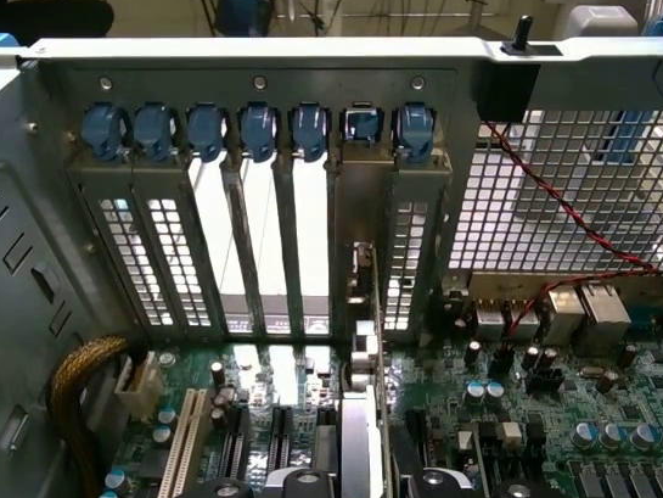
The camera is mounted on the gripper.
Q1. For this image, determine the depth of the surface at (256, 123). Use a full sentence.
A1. Measured from the camera, the surface at (256, 123) is 18.0 centimetres away.

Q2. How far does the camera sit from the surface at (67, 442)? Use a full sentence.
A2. The surface at (67, 442) is at a depth of 18.2 centimetres.

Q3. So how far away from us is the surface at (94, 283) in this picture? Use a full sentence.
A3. From the lens, the surface at (94, 283) is about 21.0 centimetres away.

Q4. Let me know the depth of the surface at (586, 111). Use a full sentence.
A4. In camera coordinates, the surface at (586, 111) has a depth of 17.9 centimetres.

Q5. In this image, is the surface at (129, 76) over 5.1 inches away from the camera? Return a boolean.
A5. true

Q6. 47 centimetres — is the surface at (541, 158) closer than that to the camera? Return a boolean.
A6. true

